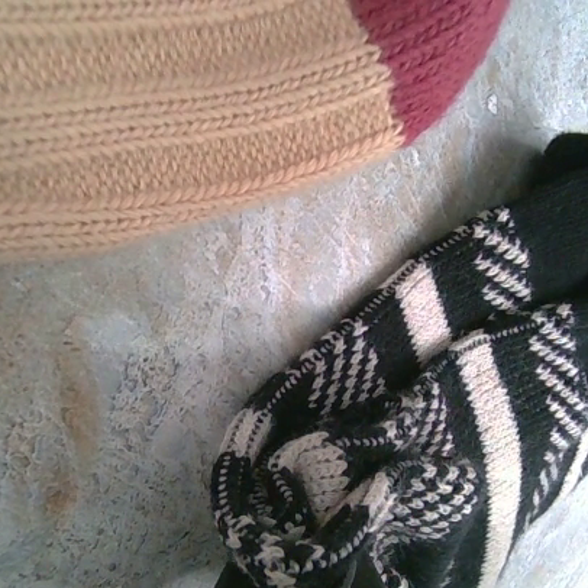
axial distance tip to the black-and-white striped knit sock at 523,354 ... 3 centimetres
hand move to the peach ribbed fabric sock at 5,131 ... 3 centimetres left / 7 centimetres up / 2 centimetres back
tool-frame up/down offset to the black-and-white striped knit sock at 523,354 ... 2 centimetres up
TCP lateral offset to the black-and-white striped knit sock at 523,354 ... 5 centimetres right
